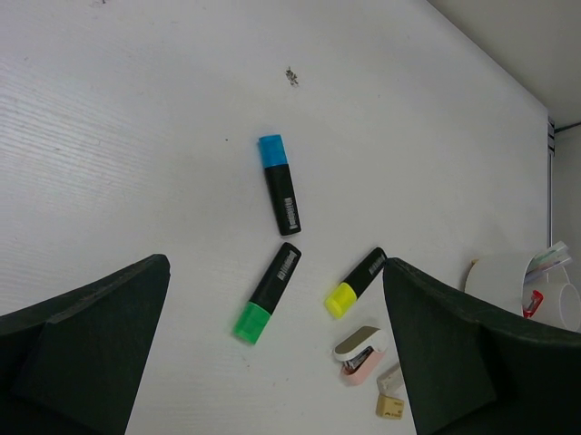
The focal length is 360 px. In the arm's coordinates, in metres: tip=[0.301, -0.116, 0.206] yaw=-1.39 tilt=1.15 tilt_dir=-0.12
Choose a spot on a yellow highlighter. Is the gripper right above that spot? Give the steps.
Yellow highlighter: at (351, 287)
Spot straight below the gripper: (160, 274)
Error right in the picture ~ 0.204 m
Error up in the picture ~ -0.011 m
Picture right, in the arm's axes = (cos(yaw), sin(yaw)) = (cos(-1.39), sin(-1.39)) = (0.180, -0.984)
Picture up, in the arm's axes = (-sin(yaw), cos(yaw)) = (0.984, 0.180)
Move = error right * picture right + error up * picture up = 0.204 * (0.180, -0.984) + (-0.011) * (0.984, 0.180) = (0.026, -0.203) m
Goal = tip + move = (0.301, -0.116) + (0.026, -0.203) = (0.327, -0.319) m
Distance to move = sqrt(0.026**2 + (-0.203)**2) = 0.205 m
Lined up (within 0.02 m)? 0.205 >= 0.02, so no
